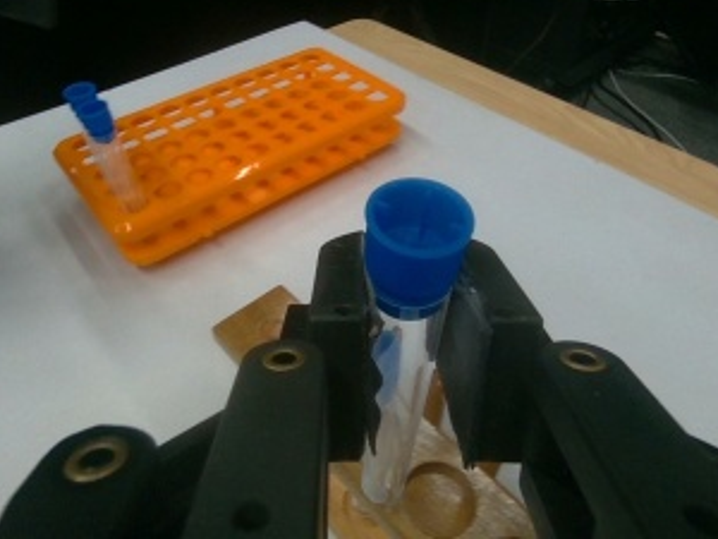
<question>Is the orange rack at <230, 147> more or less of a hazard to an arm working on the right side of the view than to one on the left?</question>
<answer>less</answer>
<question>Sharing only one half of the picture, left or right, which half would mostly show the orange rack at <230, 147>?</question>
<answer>left</answer>
